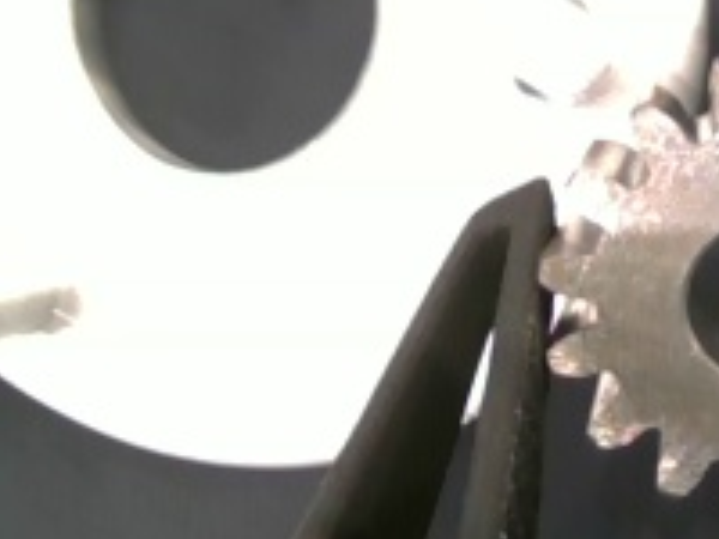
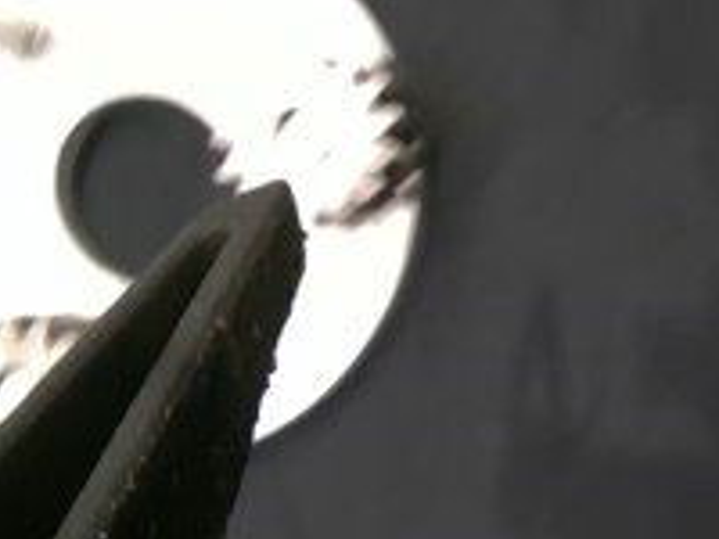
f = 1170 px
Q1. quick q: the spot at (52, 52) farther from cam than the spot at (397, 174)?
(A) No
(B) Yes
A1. B

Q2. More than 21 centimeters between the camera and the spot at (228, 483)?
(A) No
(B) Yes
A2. A

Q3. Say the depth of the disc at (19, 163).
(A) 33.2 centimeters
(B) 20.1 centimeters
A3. A

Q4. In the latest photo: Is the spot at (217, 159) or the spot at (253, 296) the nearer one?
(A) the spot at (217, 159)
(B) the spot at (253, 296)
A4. B

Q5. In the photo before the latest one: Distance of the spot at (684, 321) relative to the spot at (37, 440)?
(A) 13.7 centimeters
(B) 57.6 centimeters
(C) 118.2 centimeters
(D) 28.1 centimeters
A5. A

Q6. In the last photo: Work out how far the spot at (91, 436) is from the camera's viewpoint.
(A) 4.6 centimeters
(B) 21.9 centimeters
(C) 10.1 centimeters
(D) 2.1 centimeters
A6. C

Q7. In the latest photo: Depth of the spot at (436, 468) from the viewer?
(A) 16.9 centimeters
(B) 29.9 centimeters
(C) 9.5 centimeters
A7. B

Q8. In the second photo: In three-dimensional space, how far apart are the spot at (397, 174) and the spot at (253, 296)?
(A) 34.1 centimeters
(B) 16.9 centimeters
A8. B

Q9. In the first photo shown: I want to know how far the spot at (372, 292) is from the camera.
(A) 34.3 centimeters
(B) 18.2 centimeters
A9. B

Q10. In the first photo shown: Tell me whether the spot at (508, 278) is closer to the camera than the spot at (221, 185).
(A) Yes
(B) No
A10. A

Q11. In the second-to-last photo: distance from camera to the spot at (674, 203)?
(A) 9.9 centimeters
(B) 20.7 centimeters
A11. A

